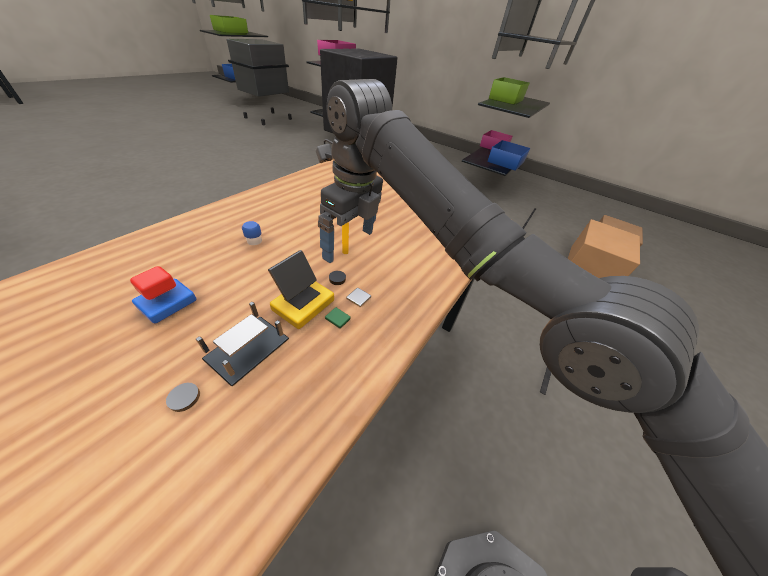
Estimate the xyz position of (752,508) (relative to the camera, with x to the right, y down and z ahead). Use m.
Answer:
(0.284, 0.170, 0.215)

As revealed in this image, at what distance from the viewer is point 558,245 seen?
263.9 cm

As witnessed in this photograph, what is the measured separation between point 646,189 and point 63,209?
232.53 inches

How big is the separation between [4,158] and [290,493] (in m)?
4.54

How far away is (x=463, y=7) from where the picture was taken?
3.42m

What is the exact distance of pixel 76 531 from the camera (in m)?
0.42

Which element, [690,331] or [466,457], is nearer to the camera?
[690,331]

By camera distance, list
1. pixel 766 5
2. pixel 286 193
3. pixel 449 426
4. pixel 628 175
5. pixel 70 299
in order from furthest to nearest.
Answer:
pixel 628 175, pixel 766 5, pixel 449 426, pixel 286 193, pixel 70 299

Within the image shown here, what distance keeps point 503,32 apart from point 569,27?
142.1 cm

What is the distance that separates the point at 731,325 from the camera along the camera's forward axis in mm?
2089

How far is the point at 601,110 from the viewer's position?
3218 millimetres

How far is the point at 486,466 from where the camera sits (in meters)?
1.26

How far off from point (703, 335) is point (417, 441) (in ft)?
7.41

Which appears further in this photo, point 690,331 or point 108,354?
point 108,354

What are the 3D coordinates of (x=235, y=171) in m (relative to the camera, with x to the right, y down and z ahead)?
(-1.622, -1.273, 3.046)

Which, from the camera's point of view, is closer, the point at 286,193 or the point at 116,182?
the point at 286,193

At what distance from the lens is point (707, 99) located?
2.75m

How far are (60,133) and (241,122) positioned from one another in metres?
2.01

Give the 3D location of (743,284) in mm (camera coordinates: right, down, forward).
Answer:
(3209, -31, 2489)

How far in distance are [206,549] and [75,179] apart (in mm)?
3687

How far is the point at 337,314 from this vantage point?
0.75m

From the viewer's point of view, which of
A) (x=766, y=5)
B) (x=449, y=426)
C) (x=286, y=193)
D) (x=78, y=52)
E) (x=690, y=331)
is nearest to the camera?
(x=690, y=331)

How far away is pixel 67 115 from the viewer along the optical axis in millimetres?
3697
